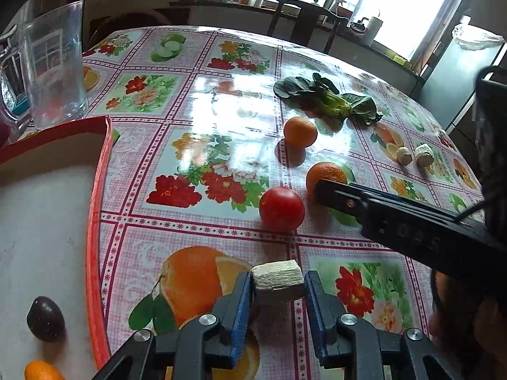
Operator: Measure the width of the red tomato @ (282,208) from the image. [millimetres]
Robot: 32
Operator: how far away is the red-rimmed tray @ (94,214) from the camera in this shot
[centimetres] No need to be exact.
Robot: 10
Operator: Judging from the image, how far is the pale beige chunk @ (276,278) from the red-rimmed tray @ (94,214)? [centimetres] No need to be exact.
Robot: 11
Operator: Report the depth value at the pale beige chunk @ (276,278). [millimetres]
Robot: 114
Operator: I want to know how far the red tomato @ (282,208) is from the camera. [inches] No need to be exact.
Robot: 6
